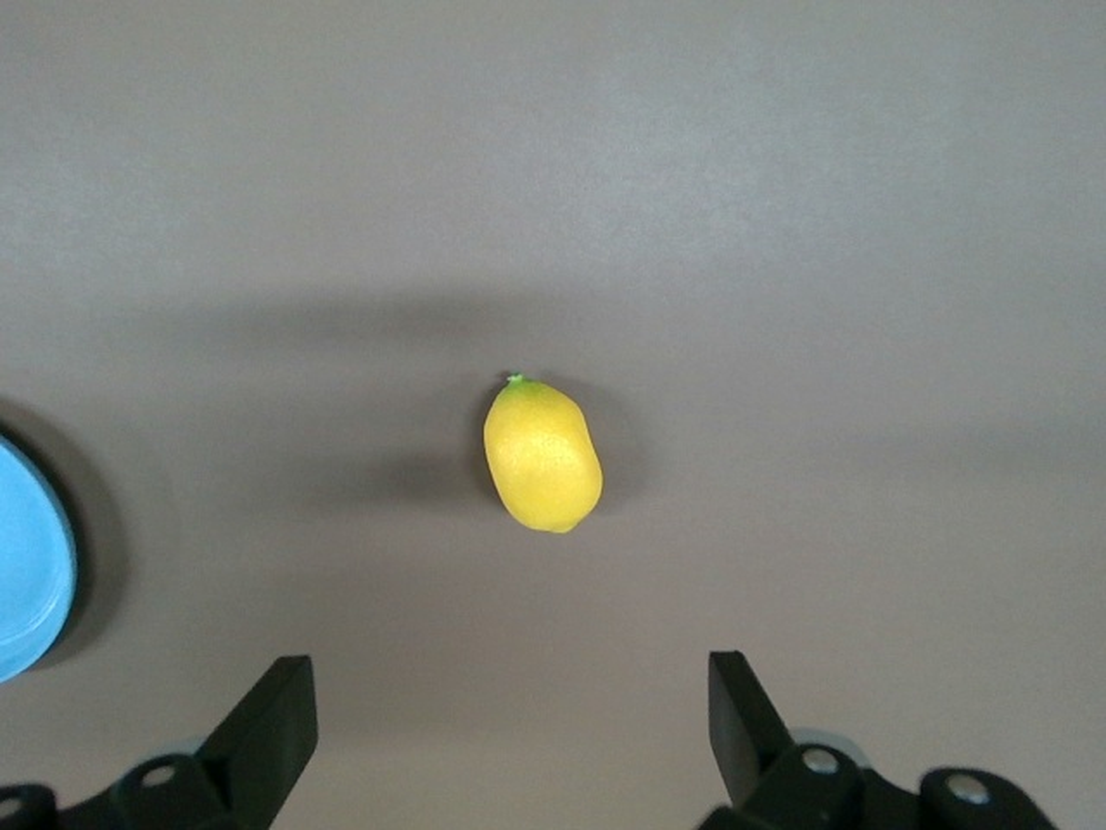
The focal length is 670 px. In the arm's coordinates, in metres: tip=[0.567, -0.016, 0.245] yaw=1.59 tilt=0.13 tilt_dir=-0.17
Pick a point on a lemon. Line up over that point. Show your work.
Lemon: at (541, 457)
Going straight down, the gripper lands at: (541, 442)
Offset right in the image ≈ 0.000 m
Offset up in the image ≈ -0.008 m
Image right, in the arm's axes = (cos(yaw), sin(yaw)) = (cos(1.59), sin(1.59)) = (-0.019, 1.000)
Image up, in the arm's axes = (-sin(yaw), cos(yaw)) = (-1.000, -0.019)
Move = offset right · image right + offset up · image up = 0.000 · (-0.019, 1.000) + (-0.008) · (-1.000, -0.019) = (0.008, 0.000) m
New position = tip + move = (0.567, -0.016) + (0.008, 0.000) = (0.575, -0.016) m
Distance to move = √(0.008² + 0.000²) = 0.008 m
Lined up before the move (within 0.02 m)? 0.008 < 0.02, so yes
